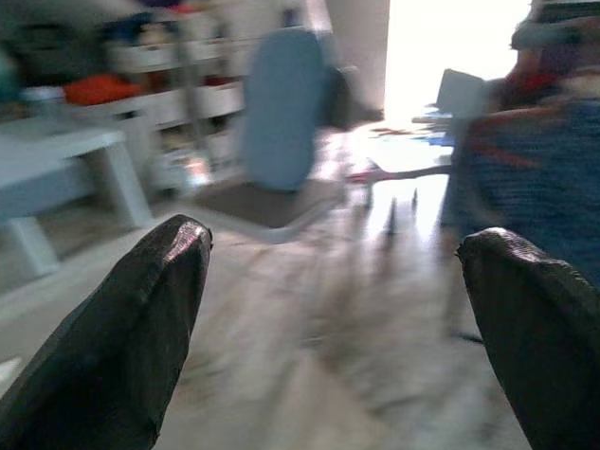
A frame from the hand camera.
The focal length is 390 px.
In this image, the depth of the spot at (x=242, y=400) is roughly 0.94 m.
The vector from the spot at (x=242, y=400) to the spot at (x=233, y=387) has a length of 0.04 m.
Looking through the camera, the spot at (x=222, y=409) is about 0.92 m away.
Between the spot at (x=554, y=290) and the spot at (x=222, y=409), the distance is 0.98 m.
Of the spot at (x=233, y=387) and the spot at (x=124, y=326), the shallower in depth is the spot at (x=124, y=326).
The camera is separated from the spot at (x=299, y=362) by 1.02 m.
From the lens, the spot at (x=146, y=259) is about 0.07 m away.
